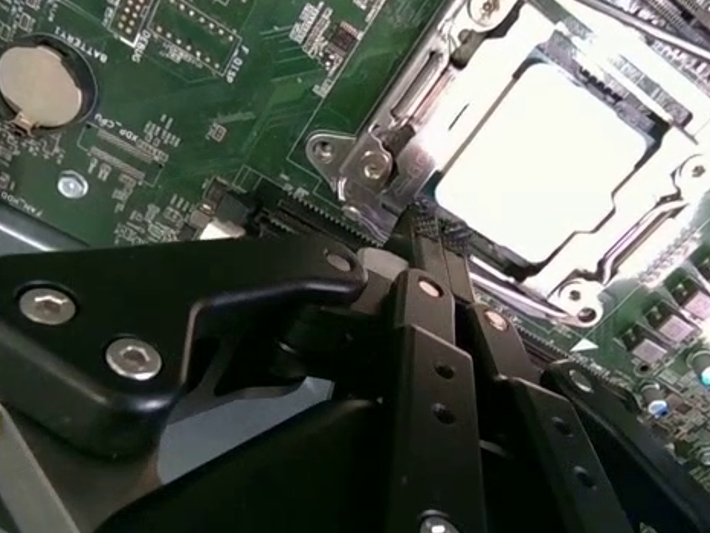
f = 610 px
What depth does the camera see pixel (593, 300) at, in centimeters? 17.9cm
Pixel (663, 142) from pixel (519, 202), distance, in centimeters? 3.7cm
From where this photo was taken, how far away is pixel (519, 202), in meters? 0.157m
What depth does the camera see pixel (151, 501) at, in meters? 0.062m
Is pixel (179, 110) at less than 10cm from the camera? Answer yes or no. no
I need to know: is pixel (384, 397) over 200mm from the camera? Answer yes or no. no
